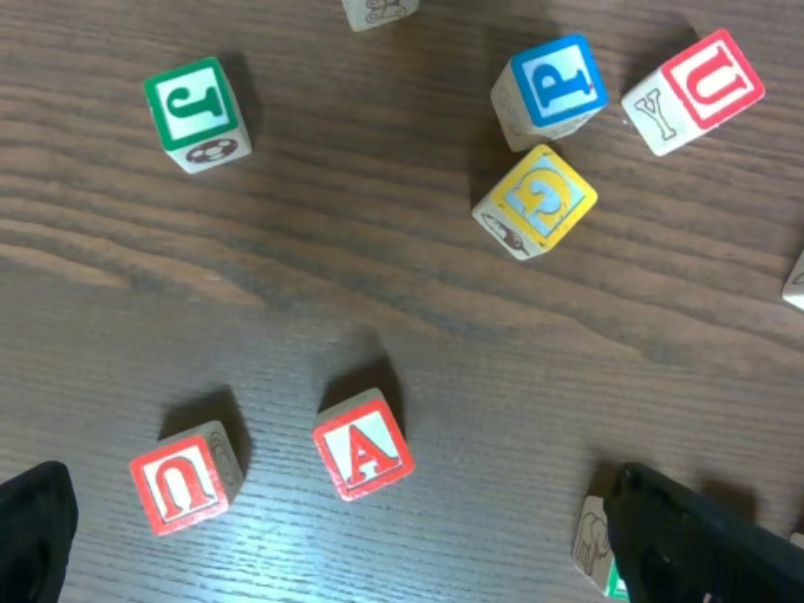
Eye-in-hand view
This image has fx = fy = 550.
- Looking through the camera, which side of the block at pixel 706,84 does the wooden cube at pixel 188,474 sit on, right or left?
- left
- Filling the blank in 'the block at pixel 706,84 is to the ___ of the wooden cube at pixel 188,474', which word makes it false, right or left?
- left
